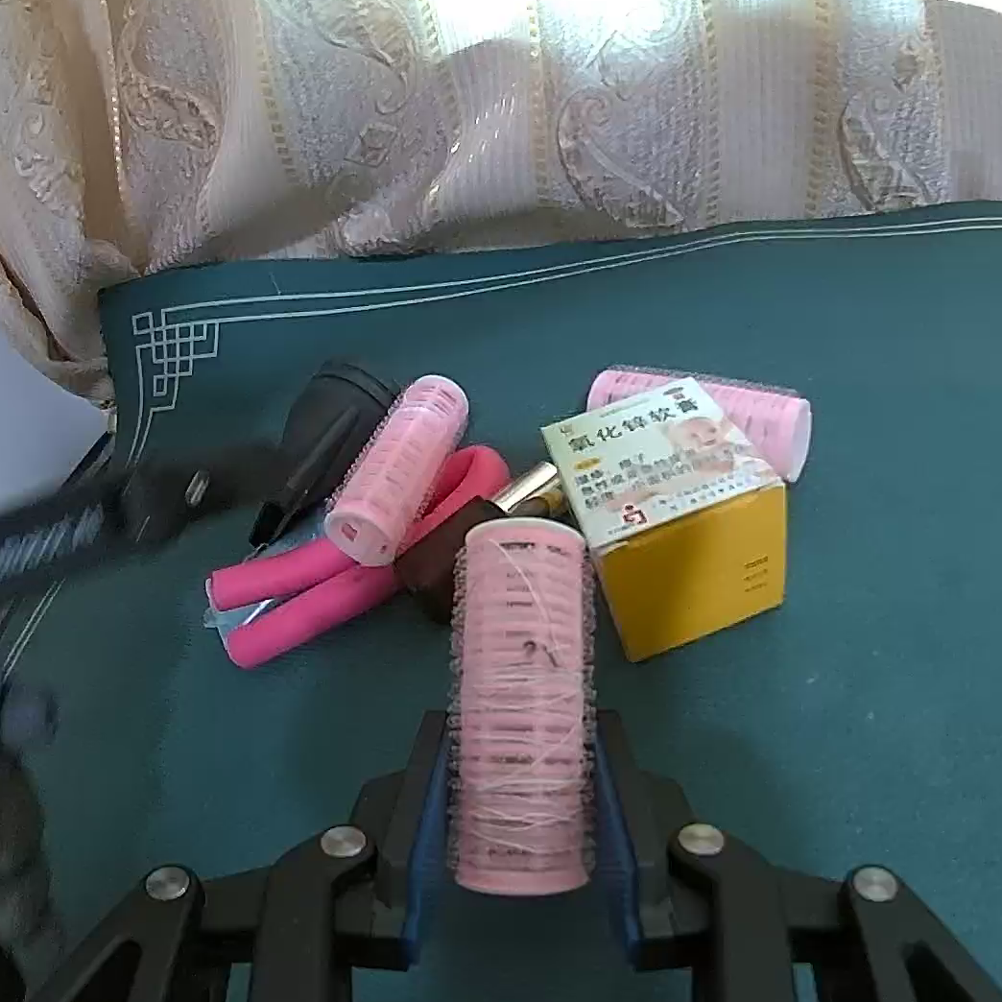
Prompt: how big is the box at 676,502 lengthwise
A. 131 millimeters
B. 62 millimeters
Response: B

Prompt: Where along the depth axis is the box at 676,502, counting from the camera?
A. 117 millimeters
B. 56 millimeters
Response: A

